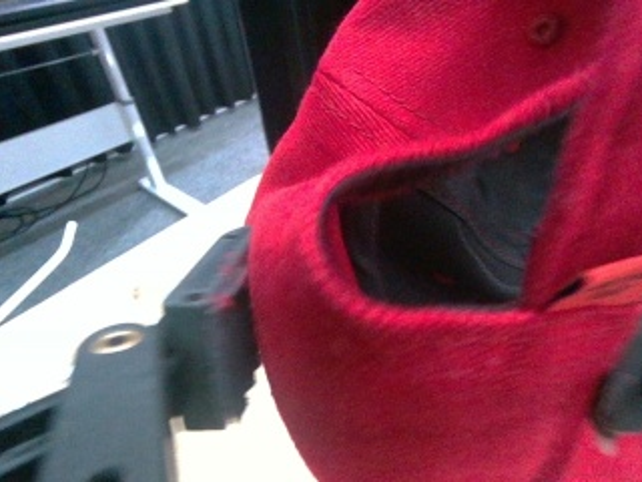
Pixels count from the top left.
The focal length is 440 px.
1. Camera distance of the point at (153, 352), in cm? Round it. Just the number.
7
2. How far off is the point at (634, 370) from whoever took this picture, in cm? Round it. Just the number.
7
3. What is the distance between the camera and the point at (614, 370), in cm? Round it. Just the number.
7
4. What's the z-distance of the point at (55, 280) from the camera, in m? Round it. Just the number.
1.51
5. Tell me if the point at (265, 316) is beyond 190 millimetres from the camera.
No
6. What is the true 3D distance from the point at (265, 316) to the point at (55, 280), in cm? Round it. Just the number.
168
